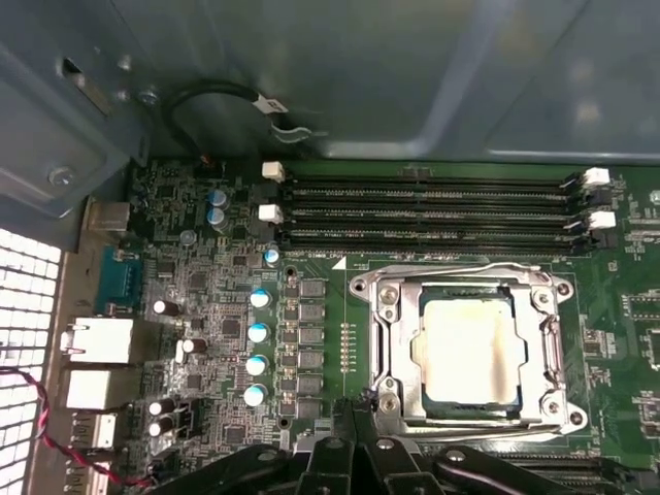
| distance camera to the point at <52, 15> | 11 cm |
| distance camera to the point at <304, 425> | 18 cm |
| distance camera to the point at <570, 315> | 19 cm |
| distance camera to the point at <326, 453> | 10 cm |
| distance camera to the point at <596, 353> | 18 cm |
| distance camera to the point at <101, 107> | 13 cm |
